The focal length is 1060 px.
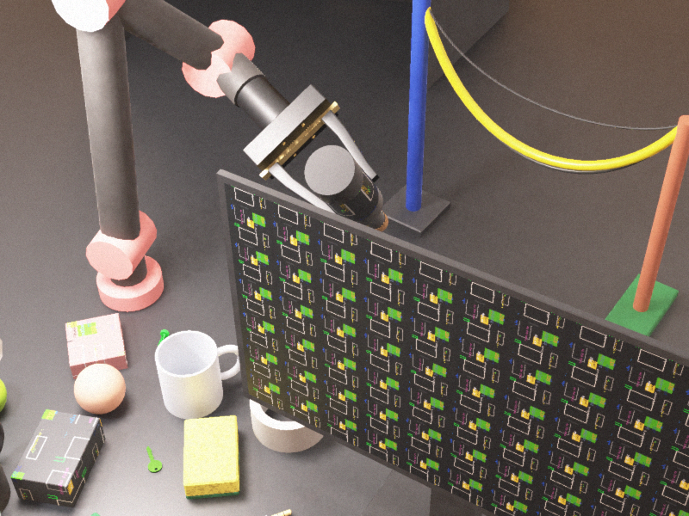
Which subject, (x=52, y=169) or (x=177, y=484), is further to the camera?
(x=52, y=169)

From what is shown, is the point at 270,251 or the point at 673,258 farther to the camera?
the point at 673,258

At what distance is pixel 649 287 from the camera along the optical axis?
1.48m

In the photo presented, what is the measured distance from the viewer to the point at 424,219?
1.67 meters

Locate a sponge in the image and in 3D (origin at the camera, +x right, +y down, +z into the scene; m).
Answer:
(211, 457), at (-0.166, 0.250, 1.321)

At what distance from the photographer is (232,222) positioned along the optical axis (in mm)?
1080

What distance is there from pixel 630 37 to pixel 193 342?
45.51 inches

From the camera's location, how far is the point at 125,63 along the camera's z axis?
1.30m

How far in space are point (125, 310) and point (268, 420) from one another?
330 mm

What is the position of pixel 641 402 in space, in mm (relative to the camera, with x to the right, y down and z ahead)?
(258, 125, 919)

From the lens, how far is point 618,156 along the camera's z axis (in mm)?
1808

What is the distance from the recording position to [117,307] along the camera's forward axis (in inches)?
60.81

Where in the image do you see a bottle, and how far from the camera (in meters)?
(345, 187), 1.200 meters

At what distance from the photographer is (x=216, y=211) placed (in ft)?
5.63

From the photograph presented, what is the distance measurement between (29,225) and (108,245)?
0.952 ft

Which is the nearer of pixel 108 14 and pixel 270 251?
pixel 270 251

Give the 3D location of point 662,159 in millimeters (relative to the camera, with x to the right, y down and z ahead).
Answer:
(542, -168, 1799)

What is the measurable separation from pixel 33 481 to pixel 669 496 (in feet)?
2.45

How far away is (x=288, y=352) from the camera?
117.0cm
